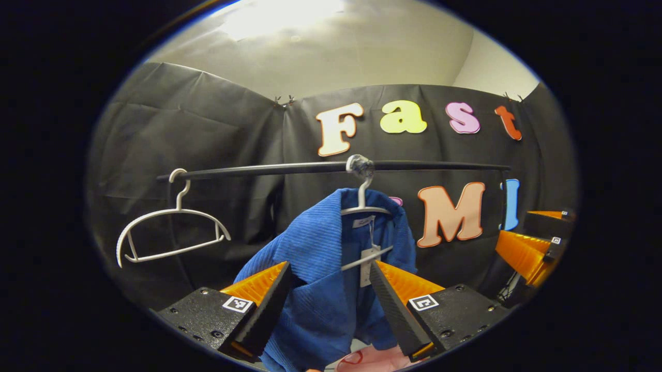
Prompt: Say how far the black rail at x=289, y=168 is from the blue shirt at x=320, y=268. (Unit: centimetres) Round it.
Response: 16 centimeters

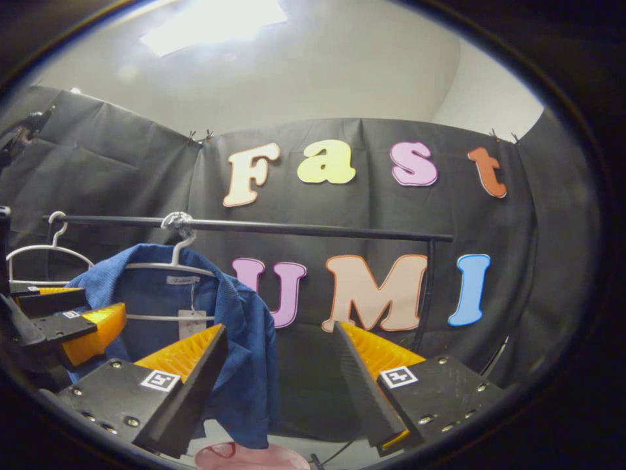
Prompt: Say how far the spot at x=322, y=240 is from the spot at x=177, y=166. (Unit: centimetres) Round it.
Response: 89 centimeters

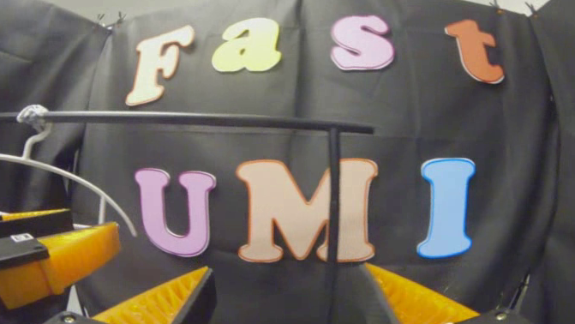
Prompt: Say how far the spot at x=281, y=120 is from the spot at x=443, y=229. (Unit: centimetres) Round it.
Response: 53 centimeters

